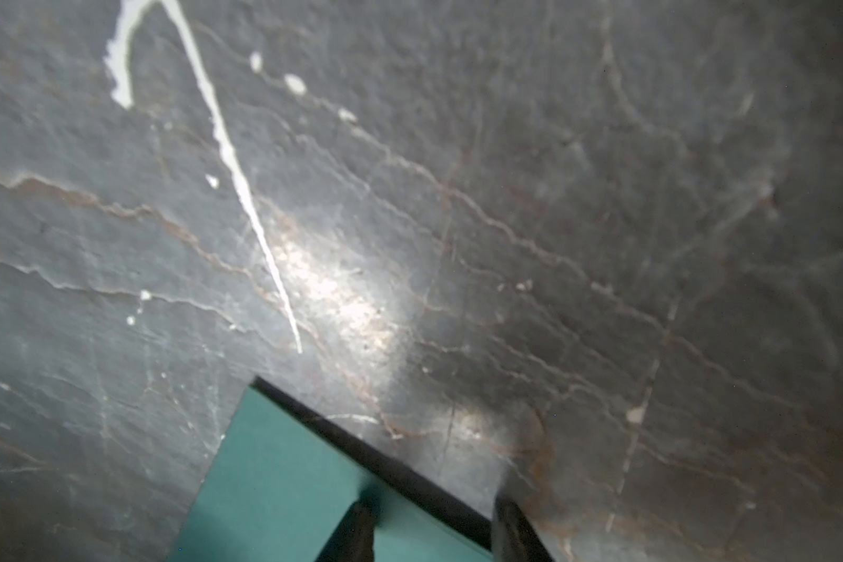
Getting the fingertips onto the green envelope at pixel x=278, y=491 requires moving 0.046 m left, 0.000 m up and 0.007 m forward.
